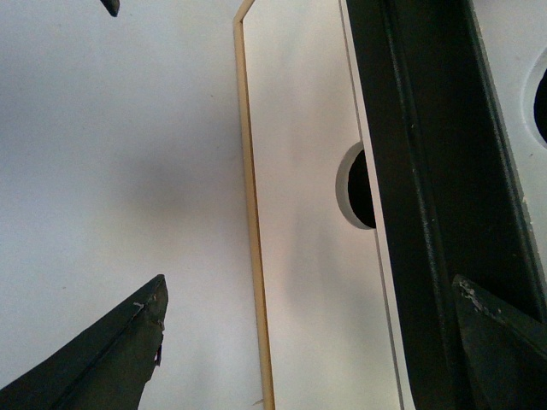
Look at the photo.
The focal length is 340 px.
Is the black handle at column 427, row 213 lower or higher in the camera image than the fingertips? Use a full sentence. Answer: The black handle at column 427, row 213 is higher in the camera image.
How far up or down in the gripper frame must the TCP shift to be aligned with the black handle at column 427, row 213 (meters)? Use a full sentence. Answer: In the gripper's frame, the black handle at column 427, row 213's up/down displacement from the approach line is 0.024 metres up.
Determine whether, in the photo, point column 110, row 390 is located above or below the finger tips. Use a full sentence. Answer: Point column 110, row 390 appears below the finger tips in the photo.
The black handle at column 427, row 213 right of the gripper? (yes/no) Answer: Yes.
